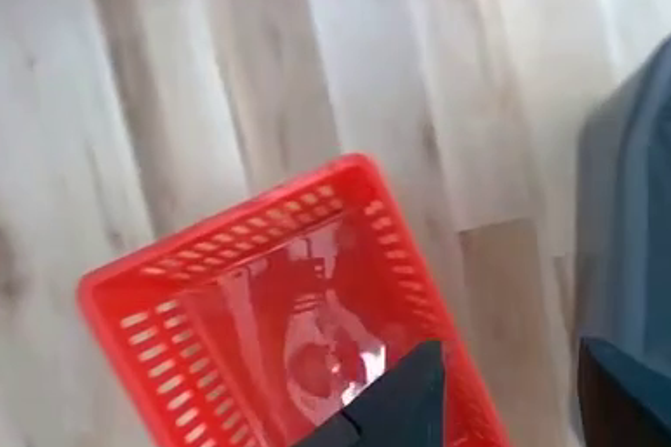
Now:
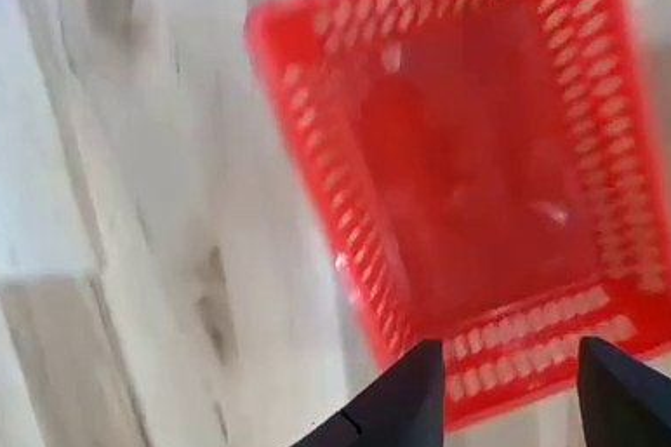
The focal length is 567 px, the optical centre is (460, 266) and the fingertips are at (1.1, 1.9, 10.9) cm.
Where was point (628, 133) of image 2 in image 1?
[429, 313]
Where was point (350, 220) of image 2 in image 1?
[204, 431]
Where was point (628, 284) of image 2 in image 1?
out of view
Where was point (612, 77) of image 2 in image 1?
[407, 268]
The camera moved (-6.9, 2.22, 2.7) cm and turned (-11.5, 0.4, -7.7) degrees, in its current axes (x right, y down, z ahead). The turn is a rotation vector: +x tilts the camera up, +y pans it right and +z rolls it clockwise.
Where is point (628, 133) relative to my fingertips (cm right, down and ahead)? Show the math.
Same point in image 1: (429, 313)
Lens distortion: small
With the camera's turn undone = (429, 313) rotated by (11.5, -0.4, 7.7) degrees = (427, 194)
Parallax in x = 427 - 628 = -201 px
Pixels from centre = 427 - 460 = -33 px
Depth = (focal length * move right - pixels from centre * move ahead) / parallax = (567 * (-6.9) - (-33) * 2.7) / (-201) = (-3912.3 - (-89.1)) / (-201) = -3823.2 / (-201) = 19.0 cm
Right of the camera = (x - centre x) * depth / focal length = (628 - 460) * 19.0 / 567 = 5.6 cm
Down from the camera = (y - centre y) * depth / focal length = (133 - 266) * 19.0 / 567 = -4.5 cm
Offset = (right, down, depth) - fingertips = (5.6, -4.5, 19.0) - (1.1, 1.9, 10.9) = (4.5, -6.4, 8.1) cm
Between the fingers? no
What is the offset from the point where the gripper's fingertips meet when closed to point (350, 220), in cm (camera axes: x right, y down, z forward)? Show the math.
Same point in image 1: (204, 431)
Lens distortion: small
With the camera's turn undone = (204, 431) rotated by (11.5, -0.4, 7.7) degrees = (195, 279)
Parallax in x = 195 - 350 = -155 px
Pixels from centre = 195 - 460 = -265 px
Depth = (focal length * move right - pixels from centre * move ahead) / parallax = (567 * (-6.9) - (-265) * 2.7) / (-155) = (-3912.3 - (-715.5)) / (-155) = -3196.8 / (-155) = 20.6 cm
Right of the camera = (x - centre x) * depth / focal length = (350 - 460) * 20.6 / 567 = -4.0 cm
Down from the camera = (y - centre y) * depth / focal length = (220 - 266) * 20.6 / 567 = -1.7 cm
Offset = (right, down, depth) - fingertips = (-4.0, -1.7, 20.6) - (1.1, 1.9, 10.9) = (-5.1, -3.6, 9.7) cm
Between the fingers? no
